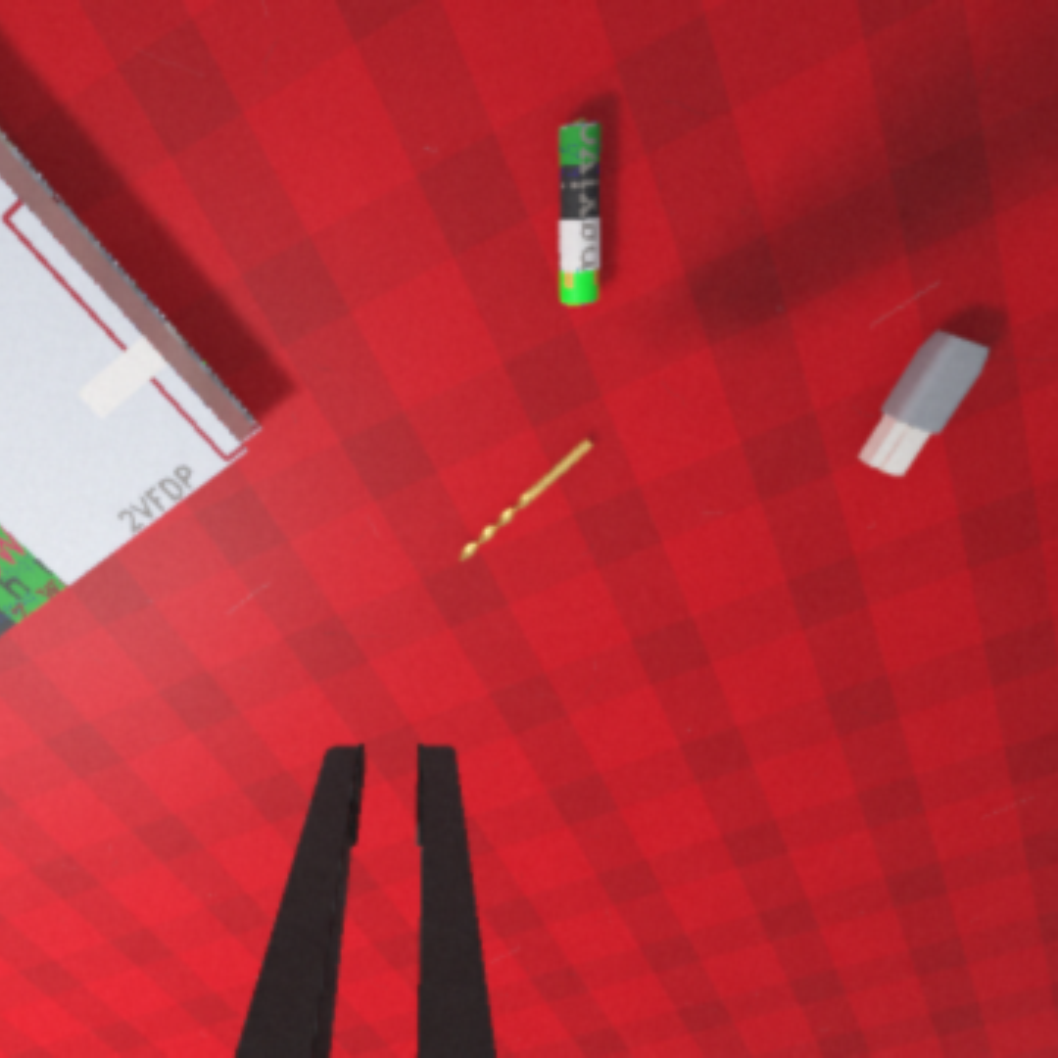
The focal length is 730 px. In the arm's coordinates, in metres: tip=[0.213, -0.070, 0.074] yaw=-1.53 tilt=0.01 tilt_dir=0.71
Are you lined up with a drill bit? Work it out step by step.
Drill bit: pixel (530, 495)
Going straight down, the gripper lands at: (410, 529)
Error right in the image ~ 0.040 m
Error up in the image ~ 0.014 m
Image right, in the arm's axes = (cos(yaw), sin(yaw)) = (cos(-1.53), sin(-1.53)) = (0.041, -0.999)
Image up, in the arm's axes = (-sin(yaw), cos(yaw)) = (0.999, 0.041)
Move = error right * image right + error up * image up = 0.040 * (0.041, -0.999) + 0.014 * (0.999, 0.041) = (0.016, -0.039) m
Goal = tip + move = (0.213, -0.070) + (0.016, -0.039) = (0.229, -0.109) m
Length of the move = sqrt(0.016**2 + (-0.039)**2) = 0.042 m
Lined up (within 0.02 m)? 0.042 >= 0.02, so no
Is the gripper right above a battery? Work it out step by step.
Battery: pixel (580, 210)
Going straight down, the gripper lands at: (410, 529)
Error right in the image ~ 0.048 m
Error up in the image ~ 0.099 m
Image right, in the arm's axes = (cos(yaw), sin(yaw)) = (cos(-1.53), sin(-1.53)) = (0.041, -0.999)
Image up, in the arm's axes = (-sin(yaw), cos(yaw)) = (0.999, 0.041)
Move = error right * image right + error up * image up = 0.048 * (0.041, -0.999) + 0.099 * (0.999, 0.041) = (0.101, -0.044) m
Goal = tip + move = (0.213, -0.070) + (0.101, -0.044) = (0.314, -0.114) m
Length of the move = sqrt(0.101**2 + (-0.044)**2) = 0.110 m
Lined up (within 0.02 m)? 0.110 >= 0.02, so no
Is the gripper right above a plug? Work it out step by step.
Plug: pixel (924, 401)
Going straight down, the gripper lands at: (410, 529)
Error right in the image ~ 0.151 m
Error up in the image ~ 0.048 m
Image right, in the arm's axes = (cos(yaw), sin(yaw)) = (cos(-1.53), sin(-1.53)) = (0.041, -0.999)
Image up, in the arm's axes = (-sin(yaw), cos(yaw)) = (0.999, 0.041)
Move = error right * image right + error up * image up = 0.151 * (0.041, -0.999) + 0.048 * (0.999, 0.041) = (0.054, -0.149) m
Goal = tip + move = (0.213, -0.070) + (0.054, -0.149) = (0.267, -0.219) m
Length of the move = sqrt(0.054**2 + (-0.149)**2) = 0.158 m
Lined up (within 0.02 m)? 0.158 >= 0.02, so no
